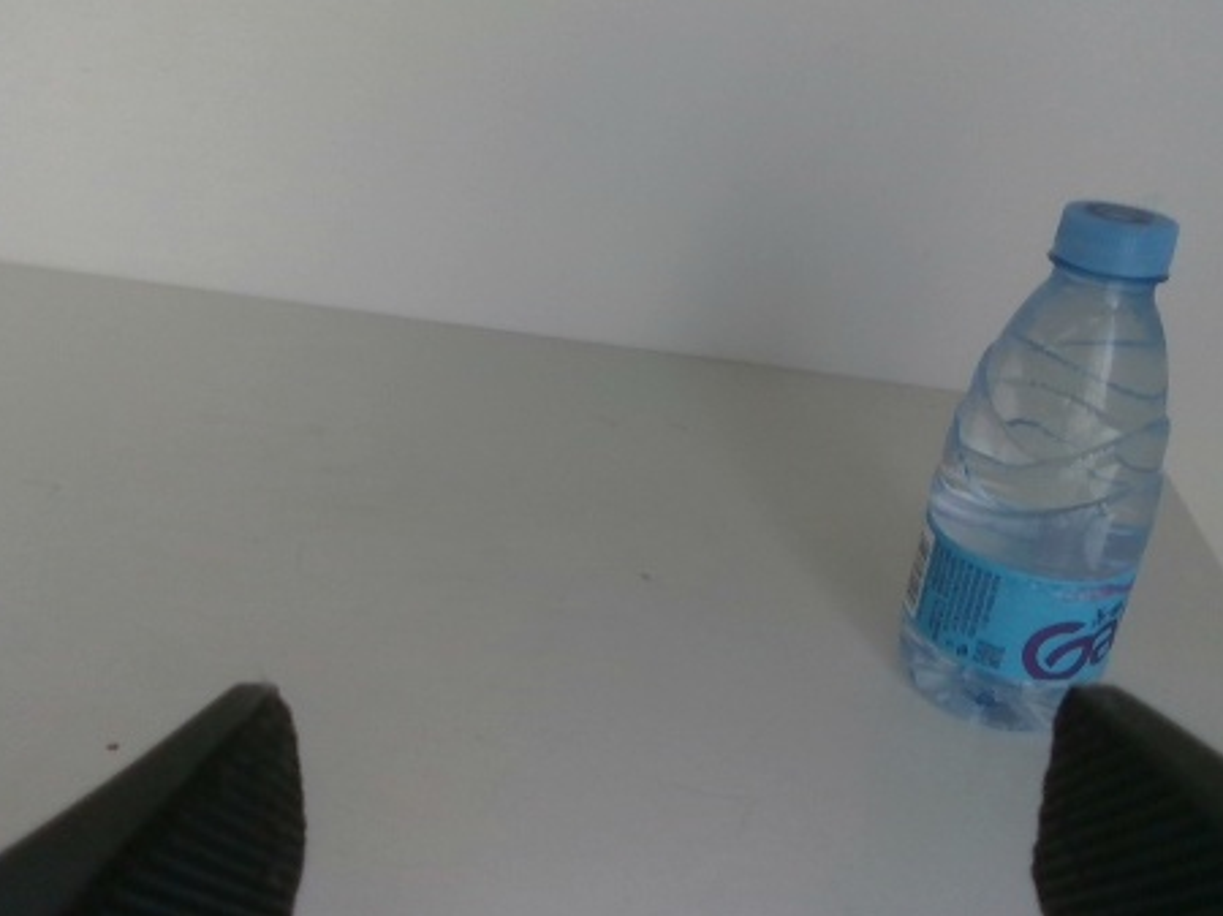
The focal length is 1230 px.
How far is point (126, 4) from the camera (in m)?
0.596
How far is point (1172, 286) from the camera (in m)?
0.598
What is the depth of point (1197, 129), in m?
0.563
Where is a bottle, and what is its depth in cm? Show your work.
Pixel: (1044, 490)
Endpoints: (974, 717), (1135, 209)
Size in the image = sqrt((1135 - 974)**2 + (717 - 209)**2) = 533 px
Physical size ~ 16.0 cm
Depth = focal length * physical size / size in the image = 1230 * 16.0 / 533 = 36.9 cm
